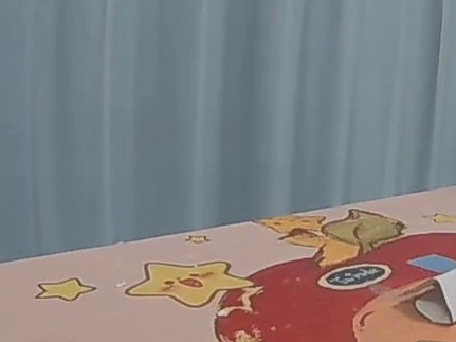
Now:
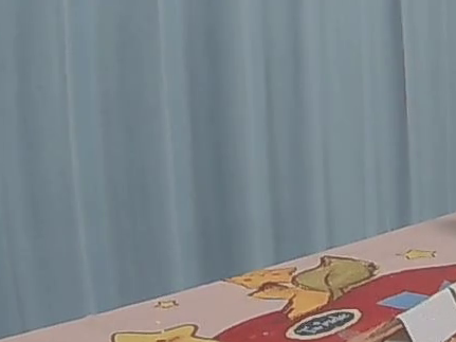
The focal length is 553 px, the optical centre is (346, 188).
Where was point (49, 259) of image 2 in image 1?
[71, 182]
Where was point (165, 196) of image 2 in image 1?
[192, 131]
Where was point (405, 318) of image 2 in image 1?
[440, 280]
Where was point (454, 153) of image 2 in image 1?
out of view
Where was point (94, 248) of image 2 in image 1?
[117, 175]
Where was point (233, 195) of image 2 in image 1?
[258, 137]
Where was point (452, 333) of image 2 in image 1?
out of view
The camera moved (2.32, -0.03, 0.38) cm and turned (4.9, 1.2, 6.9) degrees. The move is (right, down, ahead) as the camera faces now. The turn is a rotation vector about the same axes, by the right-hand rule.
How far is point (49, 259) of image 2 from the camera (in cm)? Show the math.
Match in image 1: (71, 182)
Lens distortion: too large to triangulate
Estimated depth ≈ 84.4 cm
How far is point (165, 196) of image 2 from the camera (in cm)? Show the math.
Match in image 1: (192, 131)
Lens distortion: too large to triangulate
Estimated depth ≈ 98.9 cm
